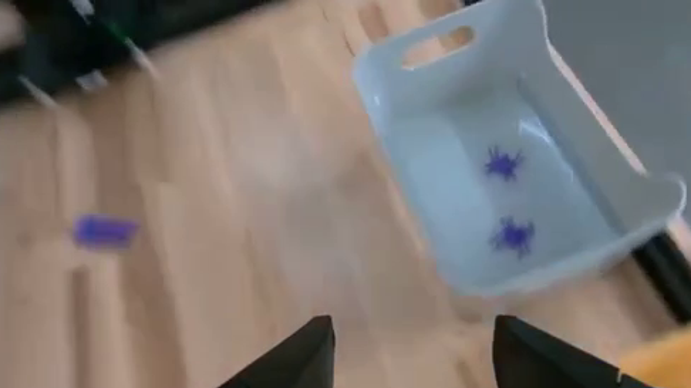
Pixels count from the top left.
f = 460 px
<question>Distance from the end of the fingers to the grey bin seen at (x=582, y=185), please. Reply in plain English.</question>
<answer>The grey bin seen at (x=582, y=185) is located 0.262 m from the end effector's fingertips.</answer>
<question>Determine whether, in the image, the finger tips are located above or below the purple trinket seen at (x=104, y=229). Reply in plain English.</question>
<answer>In the image, the finger tips are below the purple trinket seen at (x=104, y=229).</answer>
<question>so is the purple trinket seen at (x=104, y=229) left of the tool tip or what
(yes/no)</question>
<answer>yes</answer>
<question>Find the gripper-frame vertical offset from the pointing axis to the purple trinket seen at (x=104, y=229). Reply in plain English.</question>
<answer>The gripper's vertical error to the purple trinket seen at (x=104, y=229), expressed in its own frame, is 0.059 m down.</answer>
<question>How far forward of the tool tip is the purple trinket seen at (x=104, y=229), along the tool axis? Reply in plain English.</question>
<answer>The approach depth from the fingertips to the purple trinket seen at (x=104, y=229) is about 0.272 m.</answer>
